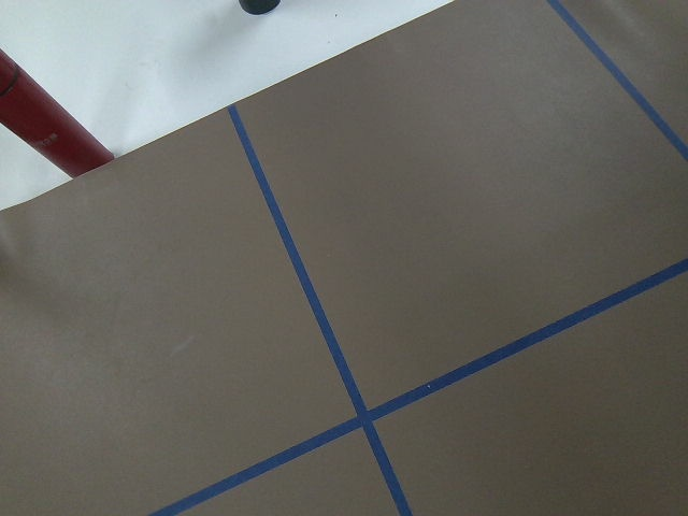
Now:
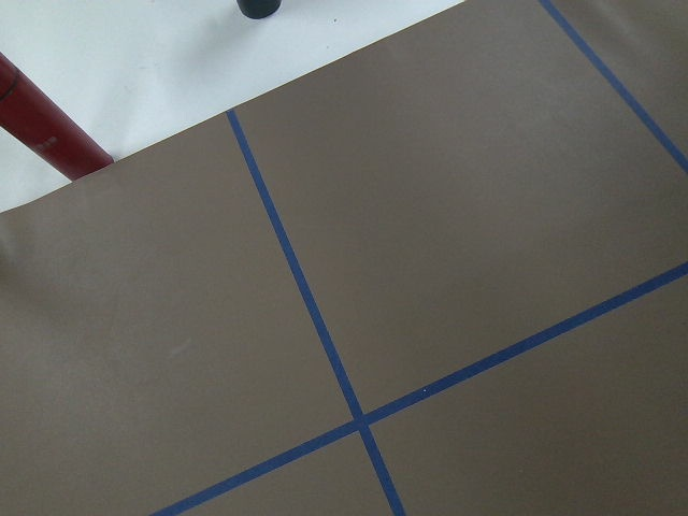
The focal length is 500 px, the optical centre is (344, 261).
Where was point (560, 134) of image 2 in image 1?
[563, 128]
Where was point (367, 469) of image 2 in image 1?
[370, 465]
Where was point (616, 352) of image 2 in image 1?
[621, 346]
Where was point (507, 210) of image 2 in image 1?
[511, 204]
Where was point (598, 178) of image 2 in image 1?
[602, 172]
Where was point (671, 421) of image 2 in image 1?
[676, 416]
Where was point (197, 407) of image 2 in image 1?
[200, 404]
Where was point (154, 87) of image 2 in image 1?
[154, 83]
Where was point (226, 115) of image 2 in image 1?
[227, 111]
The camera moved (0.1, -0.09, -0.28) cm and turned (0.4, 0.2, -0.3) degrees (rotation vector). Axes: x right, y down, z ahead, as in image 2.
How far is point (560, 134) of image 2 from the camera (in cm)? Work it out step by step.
Same point in image 1: (563, 128)
Lens distortion: small
Corrected for the turn = (563, 128) rotated by (-0.4, -0.2, 0.3) degrees = (561, 133)
Parallax in x = 561 - 560 = 1 px, too small to triangulate
Depth ≈ 52.9 cm
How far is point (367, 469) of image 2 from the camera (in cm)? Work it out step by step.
Same point in image 1: (370, 465)
Lens distortion: small
Corrected for the turn = (370, 465) rotated by (-0.4, -0.2, 0.3) degrees = (367, 469)
Parallax in x = 367 - 367 = 0 px, too small to triangulate
Depth ≈ 44.4 cm
